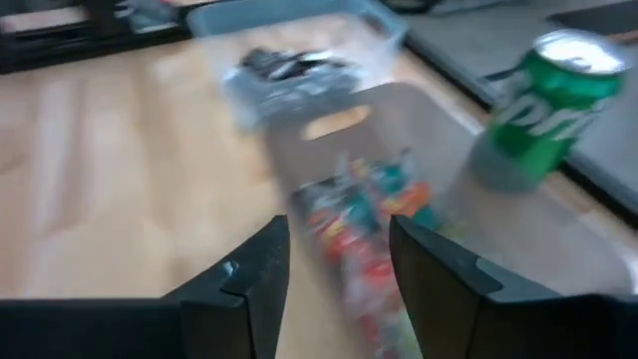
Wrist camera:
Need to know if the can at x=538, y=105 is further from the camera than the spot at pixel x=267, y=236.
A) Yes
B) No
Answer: A) Yes
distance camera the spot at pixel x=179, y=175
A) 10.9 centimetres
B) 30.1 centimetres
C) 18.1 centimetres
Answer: B) 30.1 centimetres
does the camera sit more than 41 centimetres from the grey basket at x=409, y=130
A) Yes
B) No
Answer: B) No
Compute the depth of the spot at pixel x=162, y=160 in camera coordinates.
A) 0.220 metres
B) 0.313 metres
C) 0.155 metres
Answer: B) 0.313 metres
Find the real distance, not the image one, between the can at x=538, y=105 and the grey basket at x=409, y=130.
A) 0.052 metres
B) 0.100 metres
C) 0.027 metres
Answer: B) 0.100 metres
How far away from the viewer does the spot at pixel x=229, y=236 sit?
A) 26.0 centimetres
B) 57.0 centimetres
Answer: A) 26.0 centimetres
